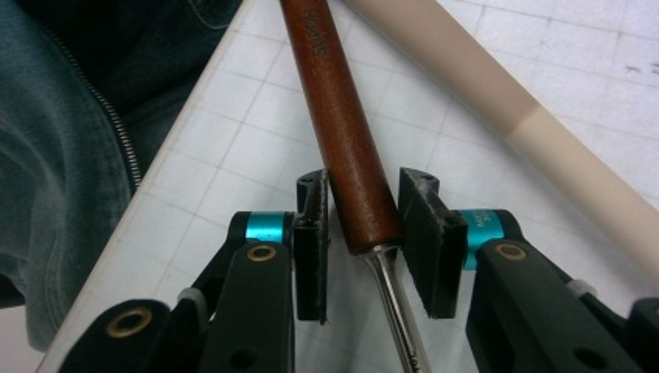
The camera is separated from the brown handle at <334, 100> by 95mm.
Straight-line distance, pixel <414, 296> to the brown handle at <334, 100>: 64mm.
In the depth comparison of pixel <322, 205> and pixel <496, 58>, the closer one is pixel <322, 205>.
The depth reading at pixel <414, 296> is 105mm.
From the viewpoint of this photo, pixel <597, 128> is 113mm away.
